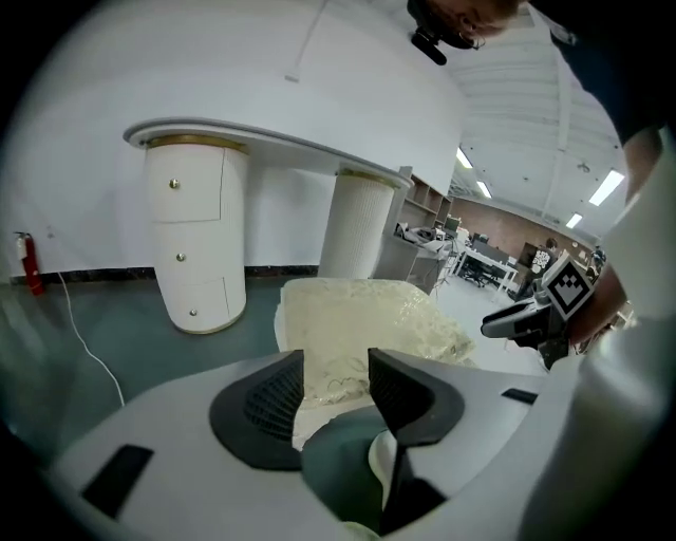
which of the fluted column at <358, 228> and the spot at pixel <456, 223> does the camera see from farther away the spot at pixel <456, 223>
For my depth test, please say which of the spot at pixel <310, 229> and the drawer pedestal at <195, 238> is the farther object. the spot at pixel <310, 229>
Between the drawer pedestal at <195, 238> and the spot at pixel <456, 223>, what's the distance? 4141 millimeters
